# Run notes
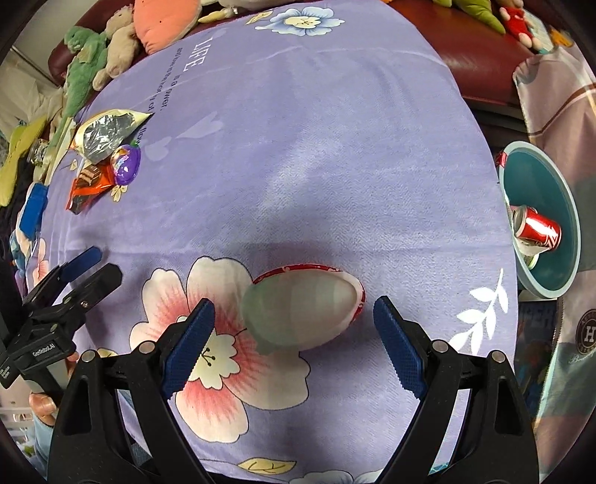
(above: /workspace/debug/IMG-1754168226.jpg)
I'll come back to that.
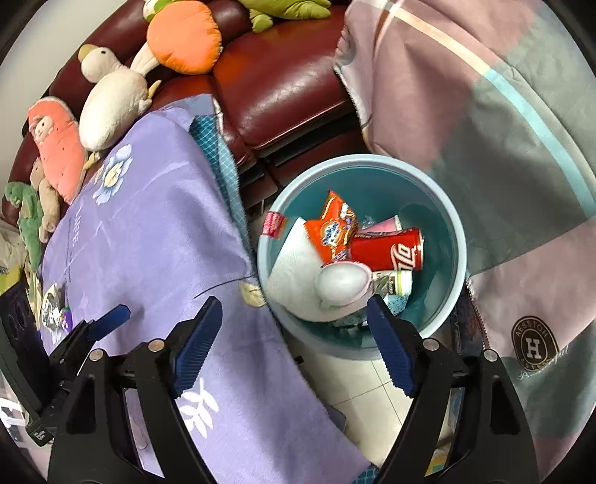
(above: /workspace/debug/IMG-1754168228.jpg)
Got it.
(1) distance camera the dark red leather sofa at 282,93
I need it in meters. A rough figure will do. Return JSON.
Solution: {"answer_m": 0.39}
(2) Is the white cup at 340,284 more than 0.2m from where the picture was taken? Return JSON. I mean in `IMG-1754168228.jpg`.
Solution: {"answer": true}
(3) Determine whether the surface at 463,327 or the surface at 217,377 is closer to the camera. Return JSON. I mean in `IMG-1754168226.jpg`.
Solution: {"answer": "surface at 463,327"}
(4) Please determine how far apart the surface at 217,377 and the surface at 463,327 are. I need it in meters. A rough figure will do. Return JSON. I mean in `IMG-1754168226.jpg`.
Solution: {"answer_m": 0.19}
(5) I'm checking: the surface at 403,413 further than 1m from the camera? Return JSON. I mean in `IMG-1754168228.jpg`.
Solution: {"answer": false}
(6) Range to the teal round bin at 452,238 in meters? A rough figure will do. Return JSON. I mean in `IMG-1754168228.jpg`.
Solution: {"answer_m": 0.21}
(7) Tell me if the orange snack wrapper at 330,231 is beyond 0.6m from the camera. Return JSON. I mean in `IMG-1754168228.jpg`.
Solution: {"answer": false}
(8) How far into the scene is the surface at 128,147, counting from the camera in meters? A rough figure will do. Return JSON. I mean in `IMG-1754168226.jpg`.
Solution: {"answer_m": 0.21}
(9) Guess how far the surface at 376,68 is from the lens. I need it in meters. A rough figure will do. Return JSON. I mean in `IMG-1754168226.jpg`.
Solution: {"answer_m": 0.19}
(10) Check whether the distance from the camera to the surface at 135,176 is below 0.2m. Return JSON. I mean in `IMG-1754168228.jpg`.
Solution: {"answer": false}
